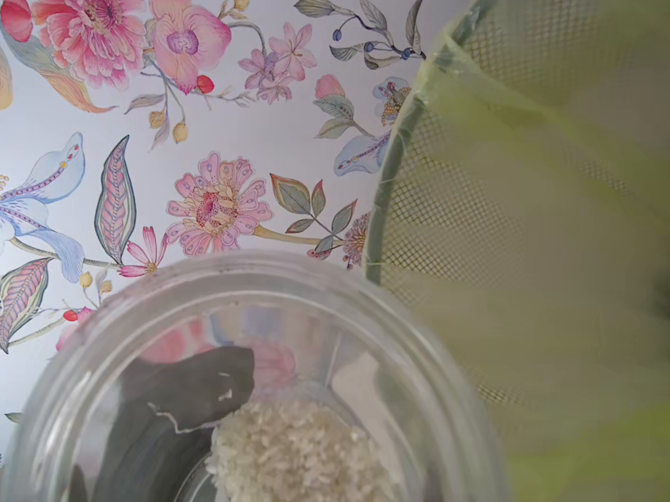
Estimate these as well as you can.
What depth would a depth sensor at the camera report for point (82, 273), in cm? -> 47.8
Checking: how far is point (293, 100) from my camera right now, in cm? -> 51.8
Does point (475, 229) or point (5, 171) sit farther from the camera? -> point (5, 171)
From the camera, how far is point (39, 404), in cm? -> 4.8
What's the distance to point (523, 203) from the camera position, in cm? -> 25.9
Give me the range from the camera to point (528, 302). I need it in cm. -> 26.3
